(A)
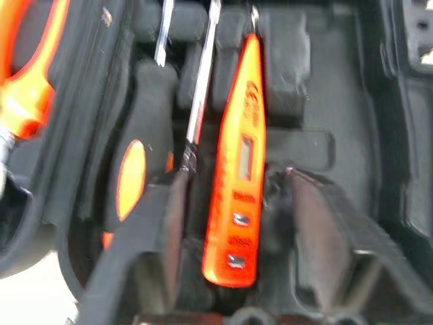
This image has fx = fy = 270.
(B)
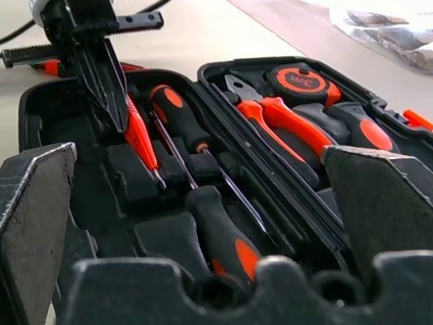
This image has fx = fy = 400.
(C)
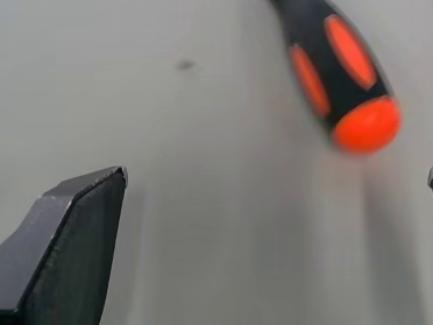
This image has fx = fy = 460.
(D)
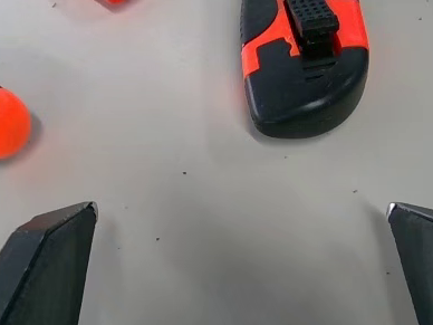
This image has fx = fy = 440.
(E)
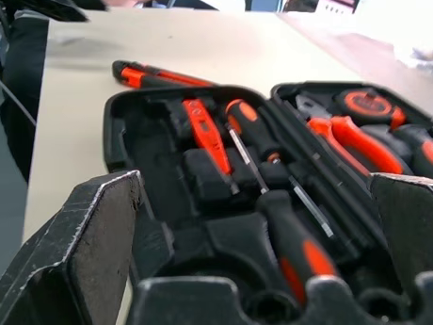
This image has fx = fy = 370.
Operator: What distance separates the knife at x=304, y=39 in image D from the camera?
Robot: Estimated at 13.0 cm.
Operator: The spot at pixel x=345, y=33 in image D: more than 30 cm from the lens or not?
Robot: no
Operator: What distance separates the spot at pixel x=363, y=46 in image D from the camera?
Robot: Estimated at 12.6 cm.
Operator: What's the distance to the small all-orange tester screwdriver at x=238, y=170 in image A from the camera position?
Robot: About 10.1 cm from the camera.
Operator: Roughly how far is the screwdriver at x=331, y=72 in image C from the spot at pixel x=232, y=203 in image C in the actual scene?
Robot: About 4.9 cm apart.
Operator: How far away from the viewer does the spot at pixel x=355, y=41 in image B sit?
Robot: Roughly 56.6 cm from the viewpoint.
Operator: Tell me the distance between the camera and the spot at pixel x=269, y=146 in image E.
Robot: It's roughly 28.1 cm from the lens.
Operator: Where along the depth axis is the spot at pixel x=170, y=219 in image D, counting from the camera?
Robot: It's 11.7 cm away.
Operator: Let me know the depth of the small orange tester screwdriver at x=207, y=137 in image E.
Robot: 28.2 cm from the camera.
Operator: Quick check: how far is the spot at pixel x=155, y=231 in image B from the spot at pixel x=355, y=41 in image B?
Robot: 46.3 cm
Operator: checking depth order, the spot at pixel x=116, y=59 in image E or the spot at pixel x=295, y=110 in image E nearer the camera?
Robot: The spot at pixel x=295, y=110 in image E, it seems.
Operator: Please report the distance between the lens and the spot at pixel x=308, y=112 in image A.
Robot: I'd estimate 12.9 cm.
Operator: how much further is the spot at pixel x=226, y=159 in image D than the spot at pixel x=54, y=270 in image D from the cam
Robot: The spot at pixel x=226, y=159 in image D is 5.2 cm farther back.
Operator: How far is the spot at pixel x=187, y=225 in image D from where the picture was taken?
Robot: That's 11.5 cm.
